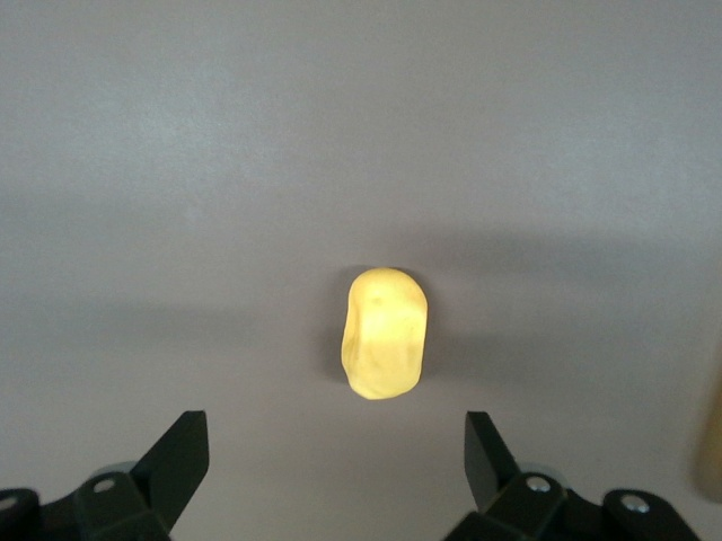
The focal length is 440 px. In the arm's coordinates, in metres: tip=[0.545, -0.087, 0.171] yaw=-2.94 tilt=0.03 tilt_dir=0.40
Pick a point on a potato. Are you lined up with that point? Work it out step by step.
Potato: pixel (385, 331)
Going straight down, the gripper lands at: (354, 349)
Offset right in the image ≈ 0.021 m
Offset up in the image ≈ 0.012 m
Image right, in the arm's axes = (cos(yaw), sin(yaw)) = (cos(-2.94), sin(-2.94)) = (-0.980, -0.200)
Image up, in the arm's axes = (-sin(yaw), cos(yaw)) = (0.200, -0.980)
Move = offset right · image right + offset up · image up = 0.021 · (-0.980, -0.200) + 0.012 · (0.200, -0.980) = (-0.018, -0.016) m
New position = tip + move = (0.545, -0.087) + (-0.018, -0.016) = (0.527, -0.103) m
Distance to move = √((-0.018)² + (-0.016)²) = 0.024 m
Lined up (within 0.02 m)? 0.024 ≥ 0.02, so no
